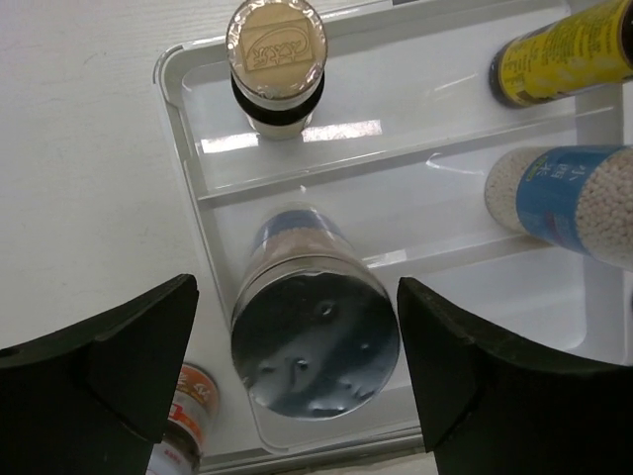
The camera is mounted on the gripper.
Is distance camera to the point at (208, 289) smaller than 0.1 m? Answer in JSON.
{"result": false}
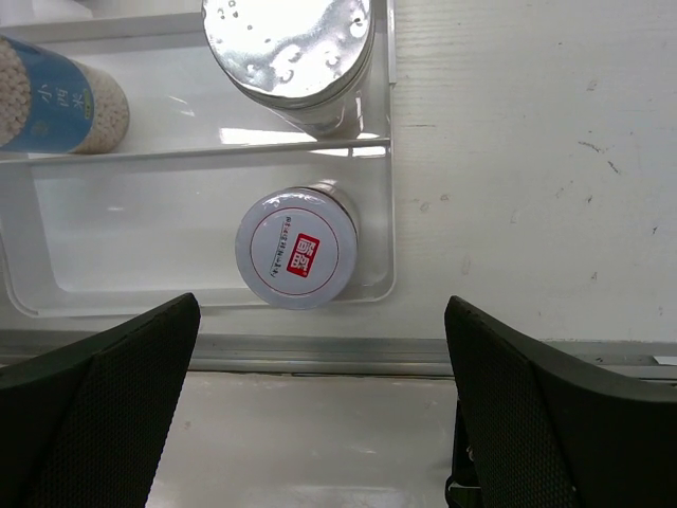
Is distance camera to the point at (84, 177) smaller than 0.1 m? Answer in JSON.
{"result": false}
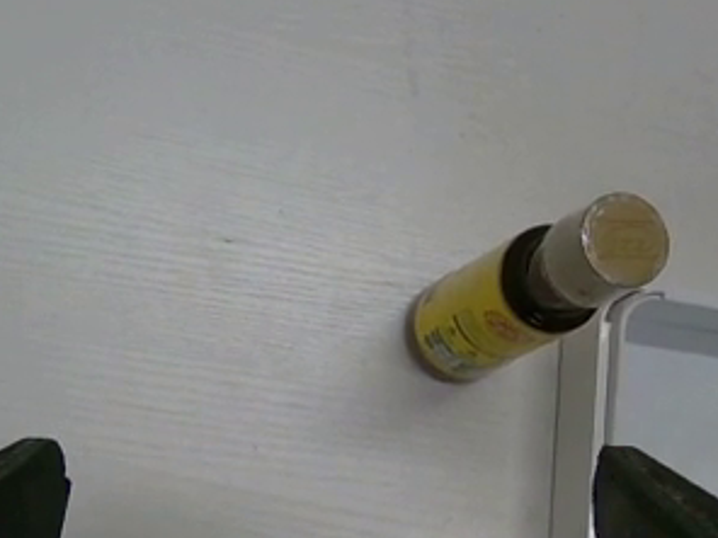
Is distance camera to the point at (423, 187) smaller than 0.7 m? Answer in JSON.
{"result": true}
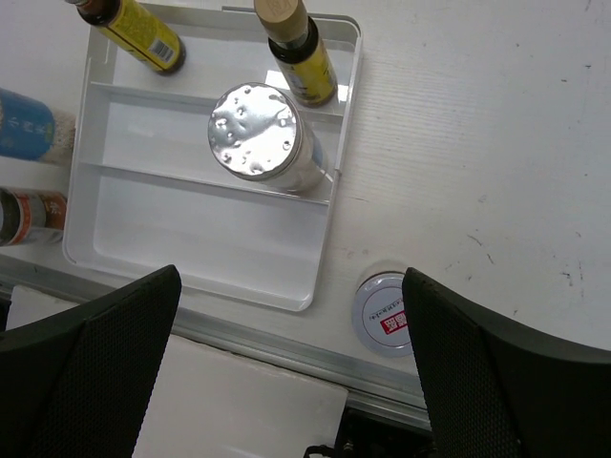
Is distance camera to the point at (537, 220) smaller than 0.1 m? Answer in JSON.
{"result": false}
